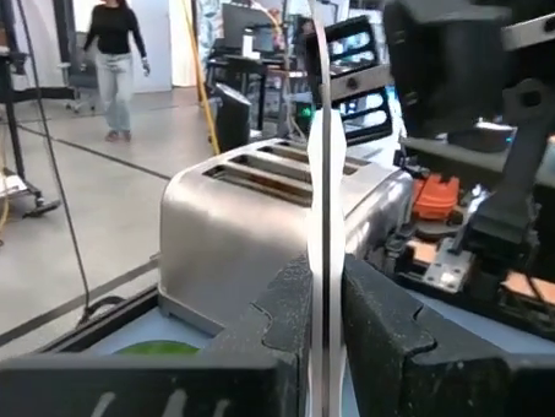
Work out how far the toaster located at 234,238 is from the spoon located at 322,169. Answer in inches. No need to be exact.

12 in.

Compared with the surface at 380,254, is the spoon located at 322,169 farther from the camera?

No.

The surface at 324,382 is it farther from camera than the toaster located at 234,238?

No.

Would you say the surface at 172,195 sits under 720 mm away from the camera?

Yes.

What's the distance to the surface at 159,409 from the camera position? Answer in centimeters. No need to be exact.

4 cm.

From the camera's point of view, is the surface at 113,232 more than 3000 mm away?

No.

